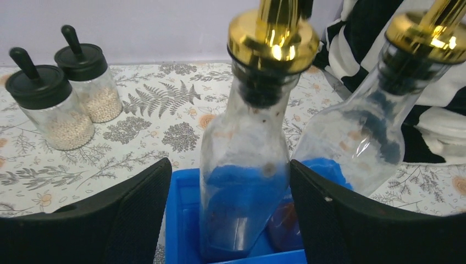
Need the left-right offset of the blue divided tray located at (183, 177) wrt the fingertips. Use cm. left 5.2 centimetres
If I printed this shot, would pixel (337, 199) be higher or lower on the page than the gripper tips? lower
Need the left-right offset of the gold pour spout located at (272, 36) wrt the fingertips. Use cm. right 1.6 centimetres
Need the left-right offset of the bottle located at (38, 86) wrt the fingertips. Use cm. left 23.5 centimetres
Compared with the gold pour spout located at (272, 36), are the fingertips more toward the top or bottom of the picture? bottom
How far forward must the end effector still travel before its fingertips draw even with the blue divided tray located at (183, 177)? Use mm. 47 millimetres
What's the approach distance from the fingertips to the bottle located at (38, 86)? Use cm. 14.4 centimetres
